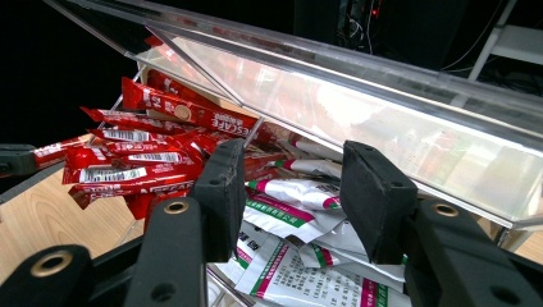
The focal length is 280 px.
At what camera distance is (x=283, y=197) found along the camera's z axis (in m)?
0.161

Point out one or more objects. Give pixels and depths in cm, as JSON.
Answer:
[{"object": "white sachets", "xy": [287, 207], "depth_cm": 16.0}]

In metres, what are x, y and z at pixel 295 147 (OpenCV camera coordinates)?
(0.017, -0.004, 0.195)

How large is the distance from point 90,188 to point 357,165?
150 millimetres

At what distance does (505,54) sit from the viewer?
4.510 ft

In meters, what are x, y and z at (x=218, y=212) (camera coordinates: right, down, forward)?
(-0.014, 0.016, 0.075)

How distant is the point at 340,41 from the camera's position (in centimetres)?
168.6

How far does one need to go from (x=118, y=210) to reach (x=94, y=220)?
3.6cm

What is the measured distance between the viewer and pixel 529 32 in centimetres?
128.9

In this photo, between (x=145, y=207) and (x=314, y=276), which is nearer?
(x=314, y=276)

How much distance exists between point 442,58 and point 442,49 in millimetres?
43

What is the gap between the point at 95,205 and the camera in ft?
1.426

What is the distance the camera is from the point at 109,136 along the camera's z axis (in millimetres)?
206

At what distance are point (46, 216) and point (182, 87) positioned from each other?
0.357m

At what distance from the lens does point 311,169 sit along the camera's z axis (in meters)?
0.171

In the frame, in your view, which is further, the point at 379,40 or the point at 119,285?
the point at 379,40

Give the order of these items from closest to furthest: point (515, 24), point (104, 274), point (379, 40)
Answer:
point (104, 274), point (515, 24), point (379, 40)

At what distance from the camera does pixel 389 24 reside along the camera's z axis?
5.723 ft
